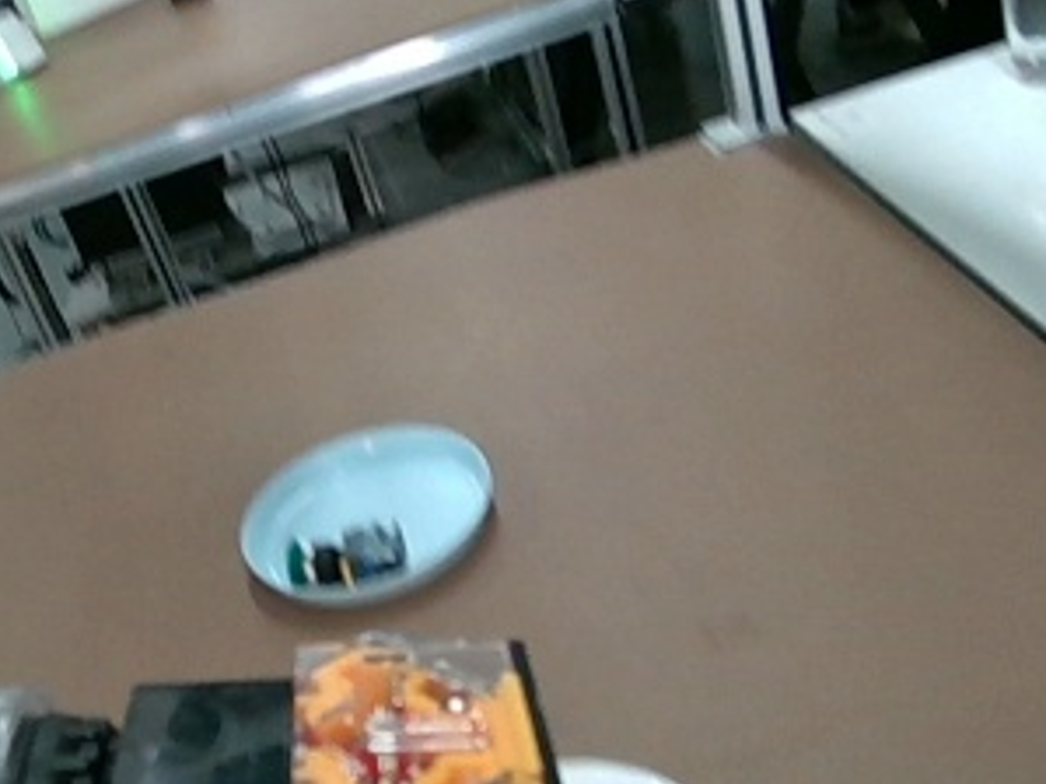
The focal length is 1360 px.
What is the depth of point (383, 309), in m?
1.263
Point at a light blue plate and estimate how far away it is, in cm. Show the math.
Pixel: (411, 477)
Endpoints: (241, 548), (492, 485)
Size in pixels = sqrt((492 - 241)^2 + (548 - 485)^2) = 259 px
Physical size: about 18.5 cm
Distance = focal length * physical size / size in pixels = 1360 * 18.5 / 259 = 97.1 cm
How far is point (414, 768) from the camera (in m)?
0.130
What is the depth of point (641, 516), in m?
0.895
